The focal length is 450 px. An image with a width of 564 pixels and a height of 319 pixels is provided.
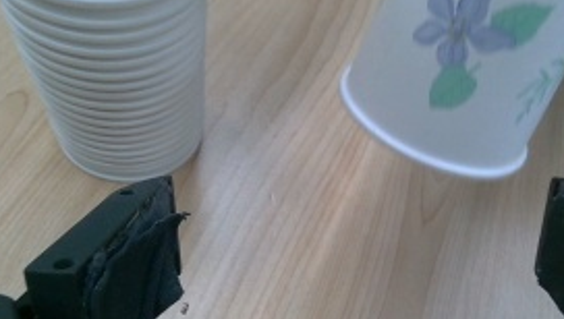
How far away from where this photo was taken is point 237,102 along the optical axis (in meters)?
0.266

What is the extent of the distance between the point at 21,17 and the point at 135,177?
0.088 m

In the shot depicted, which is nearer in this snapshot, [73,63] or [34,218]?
[73,63]

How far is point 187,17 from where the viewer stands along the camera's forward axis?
6.71 inches

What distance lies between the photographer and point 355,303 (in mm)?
206

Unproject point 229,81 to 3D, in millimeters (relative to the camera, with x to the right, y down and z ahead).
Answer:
(-31, -46, 274)

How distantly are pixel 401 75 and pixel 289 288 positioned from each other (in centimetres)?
11.5

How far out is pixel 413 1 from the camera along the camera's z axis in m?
0.127

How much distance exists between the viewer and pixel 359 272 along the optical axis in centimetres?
21.6

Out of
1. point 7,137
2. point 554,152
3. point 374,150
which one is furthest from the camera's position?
point 554,152

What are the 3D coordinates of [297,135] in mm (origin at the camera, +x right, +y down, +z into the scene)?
(9, -13, 259)

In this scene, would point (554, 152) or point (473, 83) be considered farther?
point (554, 152)

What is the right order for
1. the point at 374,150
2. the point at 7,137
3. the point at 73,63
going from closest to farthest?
the point at 73,63 → the point at 7,137 → the point at 374,150

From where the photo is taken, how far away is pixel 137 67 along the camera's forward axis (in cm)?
16.9

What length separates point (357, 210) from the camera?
0.236 meters

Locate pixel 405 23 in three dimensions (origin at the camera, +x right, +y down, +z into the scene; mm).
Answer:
(35, -39, 130)

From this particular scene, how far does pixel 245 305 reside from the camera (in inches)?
7.81

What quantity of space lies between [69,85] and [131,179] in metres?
0.062

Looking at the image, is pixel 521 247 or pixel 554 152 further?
pixel 554 152

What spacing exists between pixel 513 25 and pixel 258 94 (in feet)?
0.572

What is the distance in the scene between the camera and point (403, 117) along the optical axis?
5.42 inches

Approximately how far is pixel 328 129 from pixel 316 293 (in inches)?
3.94
